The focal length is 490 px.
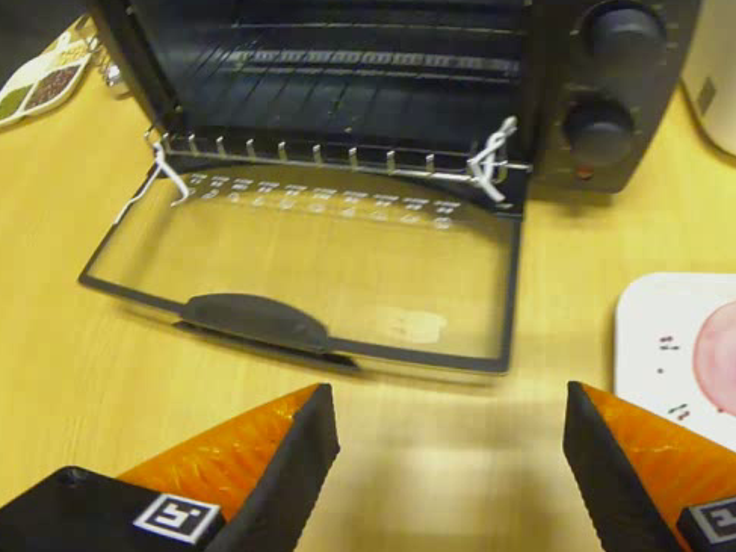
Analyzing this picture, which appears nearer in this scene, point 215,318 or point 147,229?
point 215,318

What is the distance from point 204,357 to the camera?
270mm

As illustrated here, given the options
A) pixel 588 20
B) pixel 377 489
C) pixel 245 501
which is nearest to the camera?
pixel 245 501

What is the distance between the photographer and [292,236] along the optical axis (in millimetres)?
309

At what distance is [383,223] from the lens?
30.5 cm

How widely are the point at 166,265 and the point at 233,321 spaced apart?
9.4 cm

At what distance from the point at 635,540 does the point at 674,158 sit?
335mm

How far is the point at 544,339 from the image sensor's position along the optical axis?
248 mm

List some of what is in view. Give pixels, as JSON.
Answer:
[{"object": "table", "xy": [12, 309]}]

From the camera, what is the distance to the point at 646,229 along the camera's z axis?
275 millimetres

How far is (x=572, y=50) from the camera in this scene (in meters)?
0.190

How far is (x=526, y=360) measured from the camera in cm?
24.3

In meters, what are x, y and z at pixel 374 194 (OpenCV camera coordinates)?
(0.003, -0.061, 0.318)

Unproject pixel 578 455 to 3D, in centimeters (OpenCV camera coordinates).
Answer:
(5.8, 6.4, 12.6)

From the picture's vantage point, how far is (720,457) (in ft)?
0.281

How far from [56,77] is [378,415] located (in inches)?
23.33

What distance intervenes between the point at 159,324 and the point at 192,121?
0.539 feet

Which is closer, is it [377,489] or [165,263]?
[377,489]
